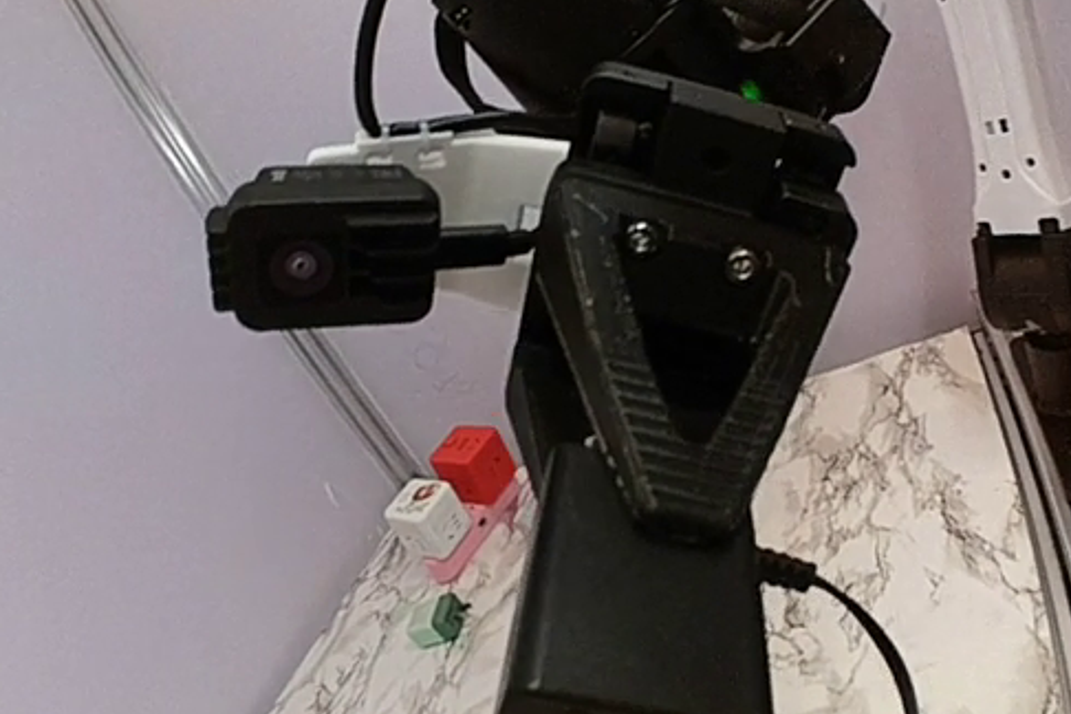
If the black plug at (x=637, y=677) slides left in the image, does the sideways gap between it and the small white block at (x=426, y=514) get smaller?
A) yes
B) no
A)
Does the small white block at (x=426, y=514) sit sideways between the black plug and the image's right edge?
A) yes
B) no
B)
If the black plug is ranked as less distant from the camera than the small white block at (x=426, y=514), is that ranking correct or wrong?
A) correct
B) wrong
A)
